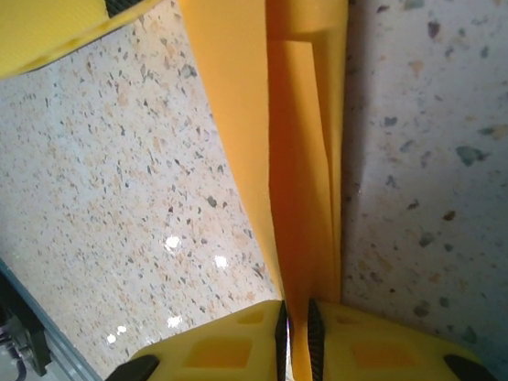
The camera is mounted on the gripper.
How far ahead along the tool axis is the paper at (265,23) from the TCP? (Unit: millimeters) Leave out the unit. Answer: 6
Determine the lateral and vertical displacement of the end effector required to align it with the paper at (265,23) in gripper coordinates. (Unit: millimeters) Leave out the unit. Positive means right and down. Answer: -7, -70
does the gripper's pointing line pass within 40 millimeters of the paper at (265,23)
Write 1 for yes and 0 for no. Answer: 0
